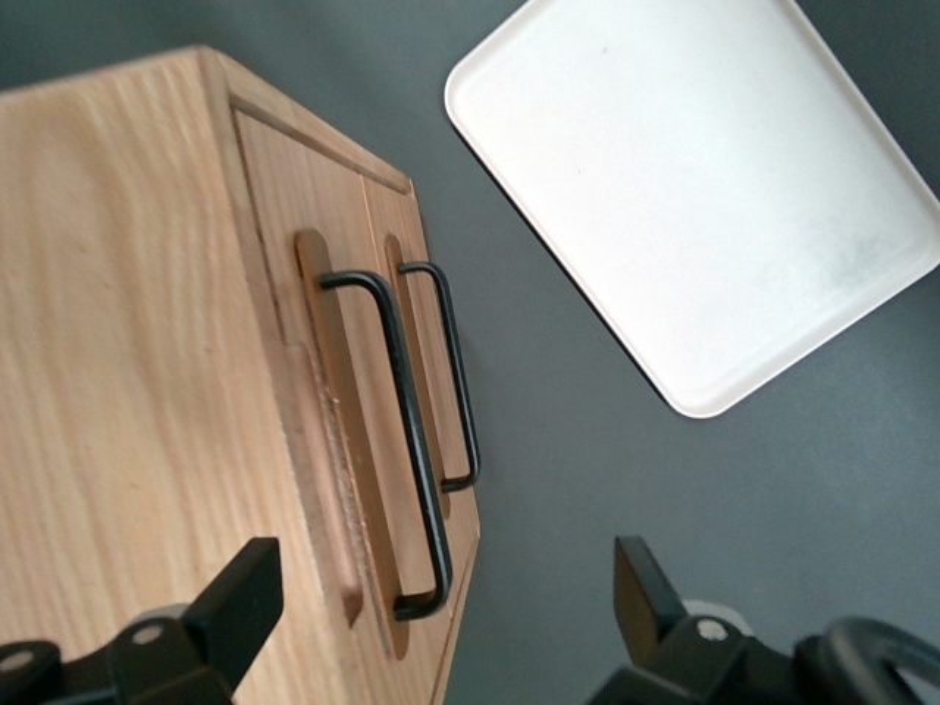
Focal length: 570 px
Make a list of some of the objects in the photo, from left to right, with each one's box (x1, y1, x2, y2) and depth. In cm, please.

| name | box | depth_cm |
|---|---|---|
| wooden cabinet | [0, 50, 479, 705] | 20.0 |
| white rectangular tray | [445, 0, 940, 417] | 47.8 |

